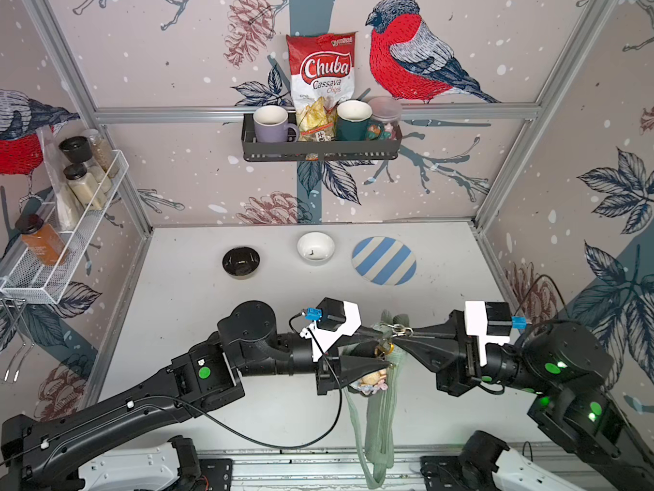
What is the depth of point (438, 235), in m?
1.206
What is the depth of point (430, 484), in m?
0.734
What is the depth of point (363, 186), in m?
1.202
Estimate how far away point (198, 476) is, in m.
0.670
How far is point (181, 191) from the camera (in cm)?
117.7
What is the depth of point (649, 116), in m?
0.674
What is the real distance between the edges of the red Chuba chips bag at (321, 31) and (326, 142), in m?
0.237
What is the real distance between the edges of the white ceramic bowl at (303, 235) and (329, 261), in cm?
11.9
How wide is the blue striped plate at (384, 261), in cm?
20.7
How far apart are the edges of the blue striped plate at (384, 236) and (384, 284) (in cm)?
18.1
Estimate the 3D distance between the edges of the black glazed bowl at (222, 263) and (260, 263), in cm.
11.5
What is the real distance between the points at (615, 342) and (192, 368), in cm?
87.8
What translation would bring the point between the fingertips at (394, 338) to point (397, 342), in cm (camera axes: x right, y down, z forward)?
0.3, 0.4, -0.3
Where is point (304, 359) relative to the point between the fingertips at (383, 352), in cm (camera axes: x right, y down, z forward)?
-11.5, 0.0, -3.3
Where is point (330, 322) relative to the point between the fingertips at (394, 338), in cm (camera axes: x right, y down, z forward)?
-9.6, -3.7, -7.4
